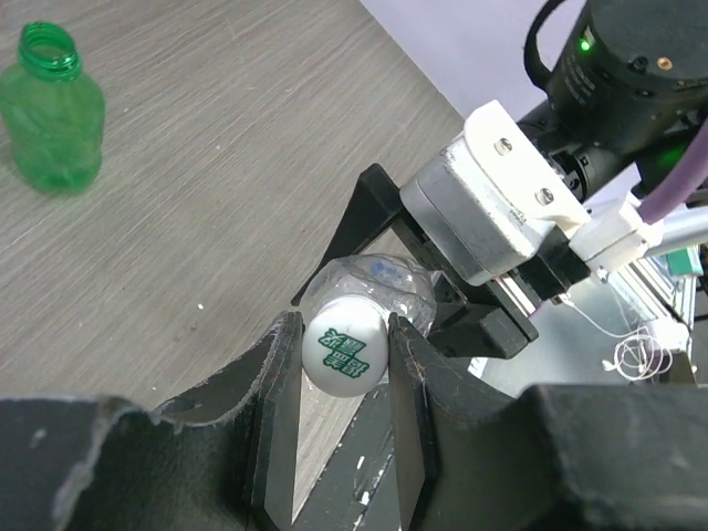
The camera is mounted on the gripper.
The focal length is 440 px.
Find the distance between pixel 52,322 and the camera. A rough figure will do.
=> 34 cm
Find the distance between pixel 202,123 and the camera. A rough figure will do.
=> 46 cm
Find the distance between pixel 585,349 and the camera. A rough figure will do.
=> 70 cm
Find the distance between pixel 427,105 and the camera. A rough figure will do.
=> 67 cm
Find the distance between pixel 669,196 and the camera. A rough figure will do.
=> 11 cm
Find the distance between pixel 583,508 and the camera. A rough figure will do.
=> 3 cm
What's the range from the camera to pixel 299,373? A rough figure will do.
=> 9 cm
